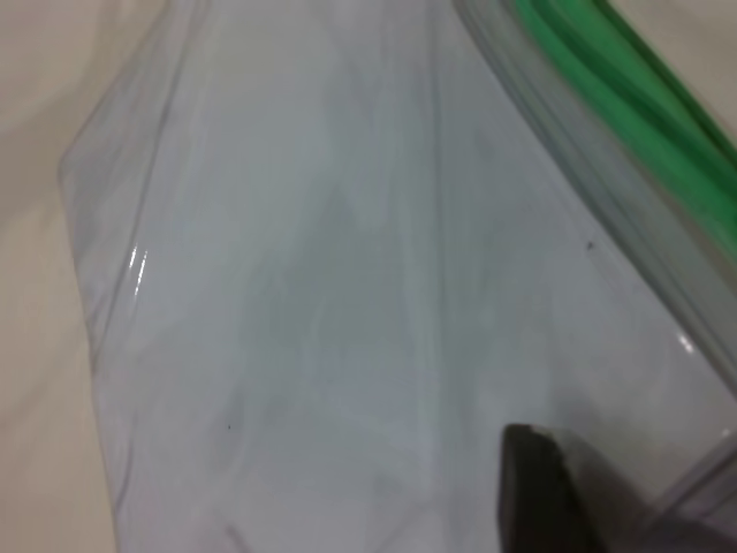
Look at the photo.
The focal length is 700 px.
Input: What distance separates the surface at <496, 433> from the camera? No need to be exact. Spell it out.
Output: one hundred fifty-eight millimetres
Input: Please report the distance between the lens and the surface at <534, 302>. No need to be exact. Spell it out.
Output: one hundred fifty-seven millimetres
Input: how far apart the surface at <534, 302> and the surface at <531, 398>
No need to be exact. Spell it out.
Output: twenty-one millimetres
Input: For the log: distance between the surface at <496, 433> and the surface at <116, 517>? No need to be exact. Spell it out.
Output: one hundred sixty-seven millimetres
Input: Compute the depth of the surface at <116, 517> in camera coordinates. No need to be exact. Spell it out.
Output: two hundred sixty millimetres
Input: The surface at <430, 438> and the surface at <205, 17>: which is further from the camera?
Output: the surface at <205, 17>
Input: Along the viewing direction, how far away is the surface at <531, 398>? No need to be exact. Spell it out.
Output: one hundred fifty-three millimetres
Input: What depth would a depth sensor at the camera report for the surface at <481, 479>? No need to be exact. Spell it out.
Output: one hundred fifty-nine millimetres
